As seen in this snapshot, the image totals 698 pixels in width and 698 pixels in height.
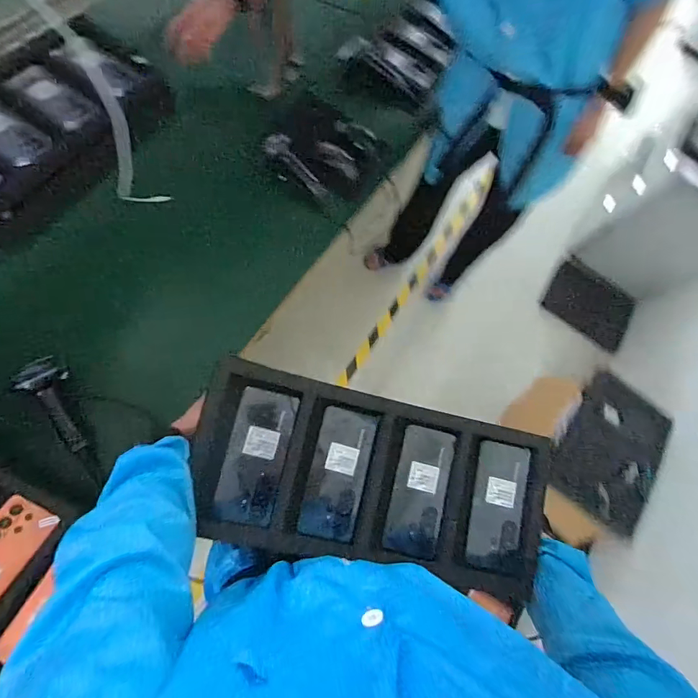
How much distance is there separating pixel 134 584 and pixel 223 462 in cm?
20.2

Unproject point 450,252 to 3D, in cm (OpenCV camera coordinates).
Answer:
(42.6, -40.5, 169.3)

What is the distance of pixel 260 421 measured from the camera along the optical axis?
20.91 inches

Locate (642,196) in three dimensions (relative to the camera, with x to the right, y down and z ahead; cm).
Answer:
(124.3, -64.7, 169.9)

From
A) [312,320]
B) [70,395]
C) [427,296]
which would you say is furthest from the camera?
[427,296]

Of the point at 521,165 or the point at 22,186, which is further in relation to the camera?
the point at 521,165

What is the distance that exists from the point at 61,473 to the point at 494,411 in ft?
4.577

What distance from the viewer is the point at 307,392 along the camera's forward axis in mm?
545

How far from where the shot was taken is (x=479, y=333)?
161.0 cm

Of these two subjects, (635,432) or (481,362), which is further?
(481,362)

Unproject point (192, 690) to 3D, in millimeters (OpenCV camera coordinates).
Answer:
(-100, 219, 258)

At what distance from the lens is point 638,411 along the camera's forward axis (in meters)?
1.153

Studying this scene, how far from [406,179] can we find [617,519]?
4.081 feet

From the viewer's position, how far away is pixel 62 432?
26.22 inches

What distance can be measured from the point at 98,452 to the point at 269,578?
1.407 ft

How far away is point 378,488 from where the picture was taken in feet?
1.806

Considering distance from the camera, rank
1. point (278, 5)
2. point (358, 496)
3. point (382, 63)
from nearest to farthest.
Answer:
point (358, 496) → point (278, 5) → point (382, 63)

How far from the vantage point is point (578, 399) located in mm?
1190

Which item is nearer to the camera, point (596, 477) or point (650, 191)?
point (596, 477)

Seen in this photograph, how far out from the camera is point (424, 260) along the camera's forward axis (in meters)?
1.724

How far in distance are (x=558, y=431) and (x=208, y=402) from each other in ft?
3.632

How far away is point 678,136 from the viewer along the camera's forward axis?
1581 millimetres

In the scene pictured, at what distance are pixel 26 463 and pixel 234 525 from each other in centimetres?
36.8
